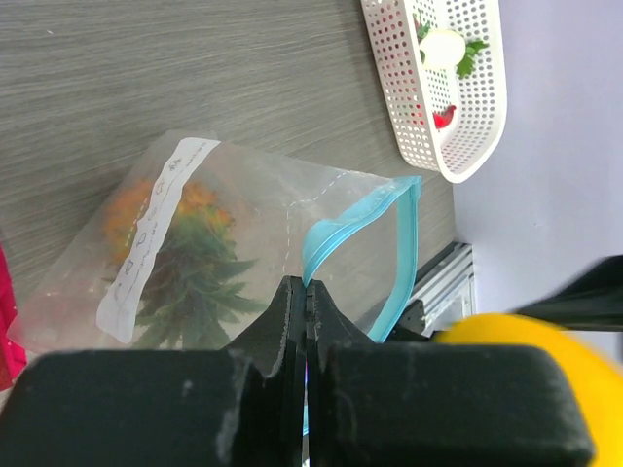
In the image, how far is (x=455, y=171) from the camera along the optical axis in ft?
1.937

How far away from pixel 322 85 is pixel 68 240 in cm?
33.6

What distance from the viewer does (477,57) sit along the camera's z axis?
0.633m

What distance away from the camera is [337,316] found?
0.101 m

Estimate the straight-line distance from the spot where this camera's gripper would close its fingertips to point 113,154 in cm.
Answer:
26.8

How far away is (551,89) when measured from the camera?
60.7 centimetres

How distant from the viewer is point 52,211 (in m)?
0.309

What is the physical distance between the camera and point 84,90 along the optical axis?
0.312 metres

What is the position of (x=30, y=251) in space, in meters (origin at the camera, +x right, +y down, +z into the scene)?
(-0.227, 0.013, 0.304)

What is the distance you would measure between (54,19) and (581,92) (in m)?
0.681

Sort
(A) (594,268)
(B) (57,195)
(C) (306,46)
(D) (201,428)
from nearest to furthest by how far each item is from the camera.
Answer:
1. (D) (201,428)
2. (A) (594,268)
3. (B) (57,195)
4. (C) (306,46)

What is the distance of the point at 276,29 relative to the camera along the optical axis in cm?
42.6

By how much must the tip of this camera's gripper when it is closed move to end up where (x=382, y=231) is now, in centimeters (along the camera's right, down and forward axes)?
(11.2, -2.5, 45.0)

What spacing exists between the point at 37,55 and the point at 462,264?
2.545 feet

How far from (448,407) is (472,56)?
28.62 inches

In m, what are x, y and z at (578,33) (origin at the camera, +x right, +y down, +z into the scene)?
(0.392, -0.298, 0.556)

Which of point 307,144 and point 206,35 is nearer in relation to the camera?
point 206,35

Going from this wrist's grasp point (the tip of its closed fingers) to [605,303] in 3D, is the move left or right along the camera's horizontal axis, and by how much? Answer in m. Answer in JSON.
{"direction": "right", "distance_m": 0.135}

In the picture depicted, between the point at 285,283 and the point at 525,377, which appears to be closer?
the point at 525,377

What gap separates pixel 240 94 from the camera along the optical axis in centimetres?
40.8

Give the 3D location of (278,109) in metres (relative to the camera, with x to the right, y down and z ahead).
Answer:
(-0.039, -0.147, 0.444)

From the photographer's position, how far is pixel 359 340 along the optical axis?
84 millimetres

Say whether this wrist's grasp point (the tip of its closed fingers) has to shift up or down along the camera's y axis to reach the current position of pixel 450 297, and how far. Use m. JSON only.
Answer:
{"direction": "down", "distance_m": 0.110}

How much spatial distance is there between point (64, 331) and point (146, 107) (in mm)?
207

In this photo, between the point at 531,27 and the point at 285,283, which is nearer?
the point at 285,283

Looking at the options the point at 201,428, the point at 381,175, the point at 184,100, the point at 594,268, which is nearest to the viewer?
the point at 201,428

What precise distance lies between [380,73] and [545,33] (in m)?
0.282
